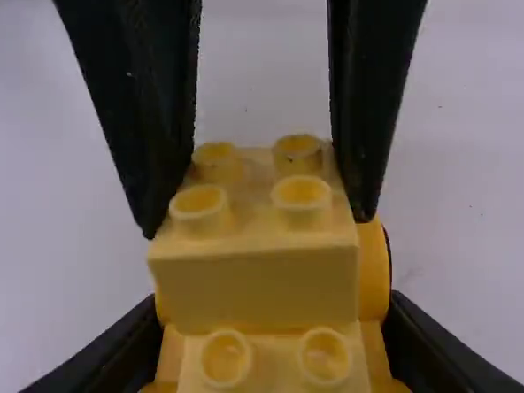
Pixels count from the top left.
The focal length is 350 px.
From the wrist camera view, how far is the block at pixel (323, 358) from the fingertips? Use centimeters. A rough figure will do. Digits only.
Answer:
4
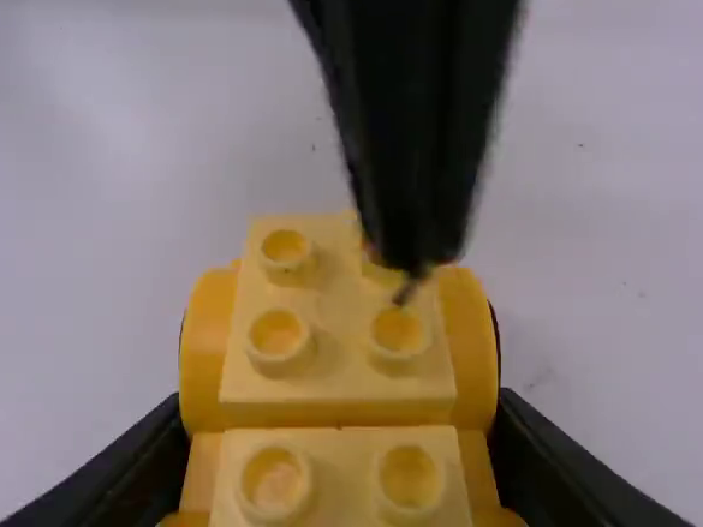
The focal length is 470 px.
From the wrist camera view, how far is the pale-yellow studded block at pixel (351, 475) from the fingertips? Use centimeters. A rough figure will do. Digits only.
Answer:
3
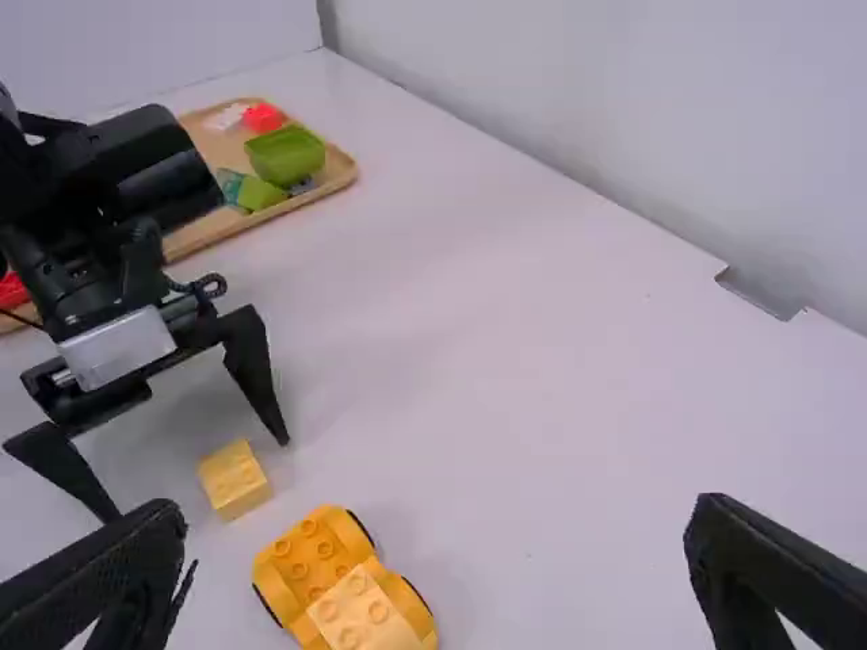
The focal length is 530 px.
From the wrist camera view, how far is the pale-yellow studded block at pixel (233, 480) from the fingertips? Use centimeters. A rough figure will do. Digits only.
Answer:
25
